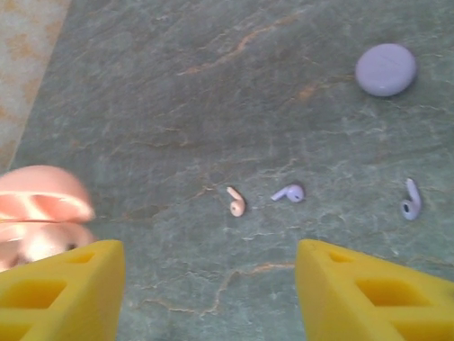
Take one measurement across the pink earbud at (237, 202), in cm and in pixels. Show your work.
Real size ≈ 2.8 cm
Opposite edges: (235, 189), (239, 215)
Apparent size = √((239 − 235)² + (215 − 189)²) = 26 px
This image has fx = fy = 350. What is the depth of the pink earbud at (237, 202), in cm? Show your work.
Distance from the camera = focal length × real size / apparent size = 350 × 2.8 / 26 = 37.7 cm
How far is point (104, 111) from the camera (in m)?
0.549
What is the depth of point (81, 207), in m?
0.131
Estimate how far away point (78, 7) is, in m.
0.711
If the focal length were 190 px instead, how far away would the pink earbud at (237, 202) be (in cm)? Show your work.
Distance from the camera = focal length × real size / apparent size = 190 × 2.8 / 26 = 20.5 cm
